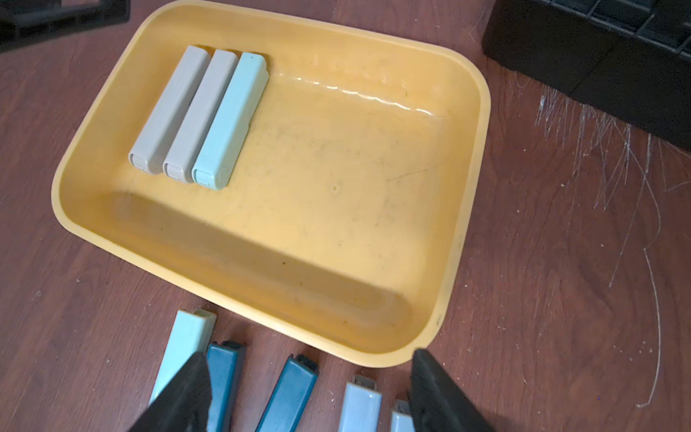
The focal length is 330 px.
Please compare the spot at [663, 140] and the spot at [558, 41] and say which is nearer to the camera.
The spot at [558, 41]
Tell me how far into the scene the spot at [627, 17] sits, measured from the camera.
24.1 cm
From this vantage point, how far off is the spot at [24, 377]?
29.7 cm
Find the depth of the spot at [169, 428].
7.0 cm
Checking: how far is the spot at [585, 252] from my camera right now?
31.1 cm
